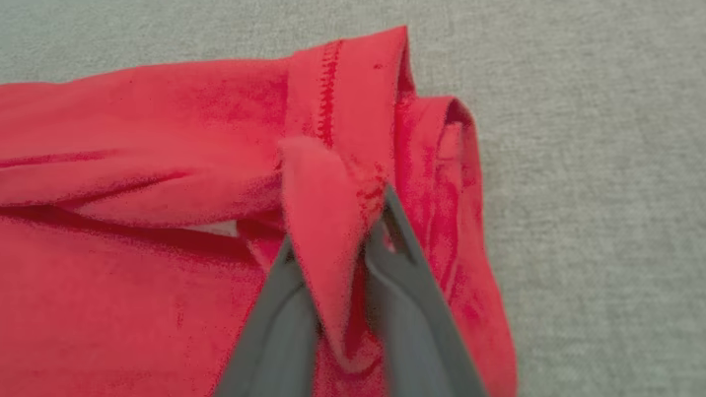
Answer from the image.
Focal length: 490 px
What distance separates the spot at pixel [528, 149] from the camera? Tell me briefly.
The depth of the spot at pixel [528, 149] is 142mm.
Tell me how far into the scene the spot at pixel [231, 3] sits, measured from the camera. Tell me briefly.
In camera coordinates, the spot at pixel [231, 3] has a depth of 230mm.
distance from camera to the spot at pixel [540, 143]? Tell me briefly.
The camera sees the spot at pixel [540, 143] at a depth of 142mm.
Is it the case that the spot at pixel [101, 21] lies farther from the camera than the spot at pixel [363, 56]?
Yep.
So how far away from us is the spot at pixel [548, 240] in this picture? Tell me briefly.
The depth of the spot at pixel [548, 240] is 125mm.
For this image, determine the depth of the spot at pixel [101, 374]. Tell me briefly.
The spot at pixel [101, 374] appears at a camera distance of 119mm.
